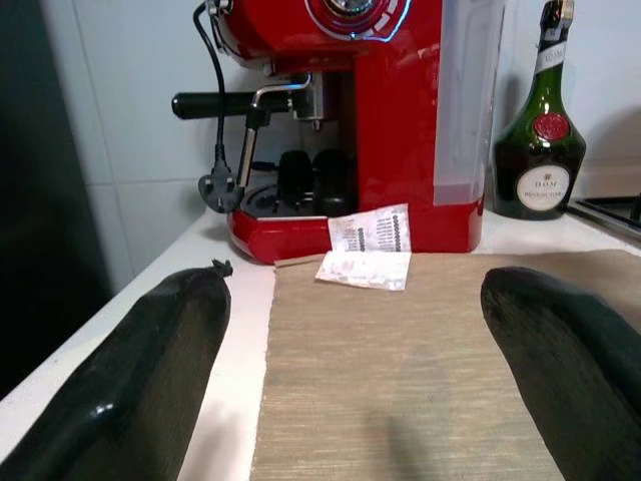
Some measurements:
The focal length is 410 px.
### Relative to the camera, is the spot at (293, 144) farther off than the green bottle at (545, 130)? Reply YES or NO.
YES

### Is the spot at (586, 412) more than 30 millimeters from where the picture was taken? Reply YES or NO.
YES

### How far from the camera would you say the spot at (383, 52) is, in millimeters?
327 millimeters or so.

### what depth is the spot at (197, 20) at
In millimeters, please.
Somewhere near 400 millimeters.

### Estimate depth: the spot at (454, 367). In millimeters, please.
223 millimeters or so.

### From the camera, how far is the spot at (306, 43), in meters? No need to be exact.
That's 0.32 meters.

